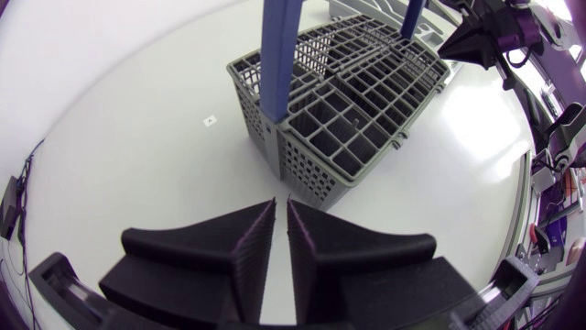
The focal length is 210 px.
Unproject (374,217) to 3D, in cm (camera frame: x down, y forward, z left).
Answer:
(8.1, 22.3, -10.7)

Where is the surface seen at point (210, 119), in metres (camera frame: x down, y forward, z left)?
(-0.044, 0.291, 0.110)

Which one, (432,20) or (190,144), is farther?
(432,20)

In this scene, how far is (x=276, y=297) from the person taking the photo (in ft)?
0.595

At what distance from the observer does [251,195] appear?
0.238 m

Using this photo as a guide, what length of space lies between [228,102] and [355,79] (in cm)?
20.5

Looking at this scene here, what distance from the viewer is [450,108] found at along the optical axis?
0.309 meters

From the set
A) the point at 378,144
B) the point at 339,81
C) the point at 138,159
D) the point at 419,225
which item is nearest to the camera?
the point at 378,144

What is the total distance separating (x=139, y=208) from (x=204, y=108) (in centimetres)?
17.9

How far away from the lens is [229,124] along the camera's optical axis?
0.286m

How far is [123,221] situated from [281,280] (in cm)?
22.8

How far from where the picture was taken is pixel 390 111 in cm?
15.1

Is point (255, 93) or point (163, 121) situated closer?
point (255, 93)

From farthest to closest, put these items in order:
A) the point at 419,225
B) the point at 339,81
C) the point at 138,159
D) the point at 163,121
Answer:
the point at 163,121 > the point at 138,159 > the point at 419,225 > the point at 339,81

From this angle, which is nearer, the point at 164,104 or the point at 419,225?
the point at 419,225

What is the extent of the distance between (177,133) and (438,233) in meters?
0.398

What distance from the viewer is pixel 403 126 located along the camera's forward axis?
0.139 metres

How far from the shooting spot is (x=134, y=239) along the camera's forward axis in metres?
0.036

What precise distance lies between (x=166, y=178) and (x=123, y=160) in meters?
0.100

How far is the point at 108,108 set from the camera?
31.4cm

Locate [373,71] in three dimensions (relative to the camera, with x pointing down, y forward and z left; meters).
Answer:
(-0.074, 0.176, -0.085)

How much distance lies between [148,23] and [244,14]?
26.1 cm

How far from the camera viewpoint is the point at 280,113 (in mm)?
144
